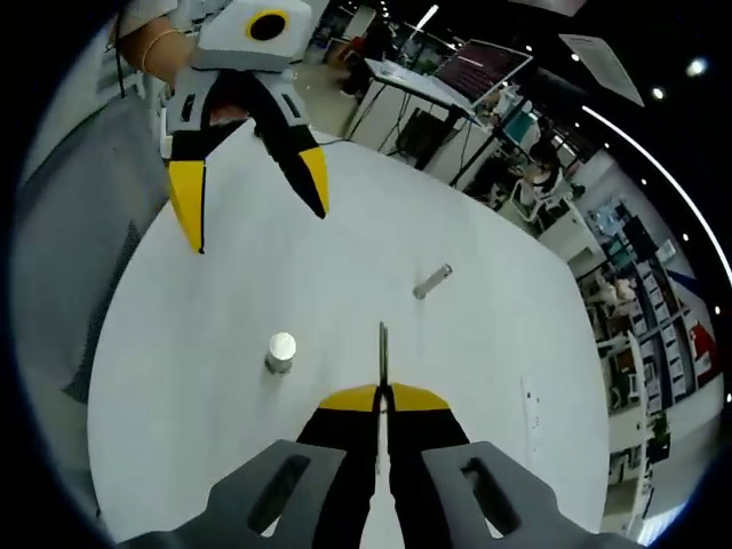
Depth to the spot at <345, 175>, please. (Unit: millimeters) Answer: roughly 386 millimeters
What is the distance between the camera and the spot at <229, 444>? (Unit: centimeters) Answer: roughly 13.8 centimeters
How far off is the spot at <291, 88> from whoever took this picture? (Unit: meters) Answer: roughly 0.135 meters
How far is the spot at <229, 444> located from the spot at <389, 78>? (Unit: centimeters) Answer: roughly 62.8 centimeters
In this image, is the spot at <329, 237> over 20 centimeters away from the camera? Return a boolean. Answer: true
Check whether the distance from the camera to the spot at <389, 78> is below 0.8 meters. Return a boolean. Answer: true
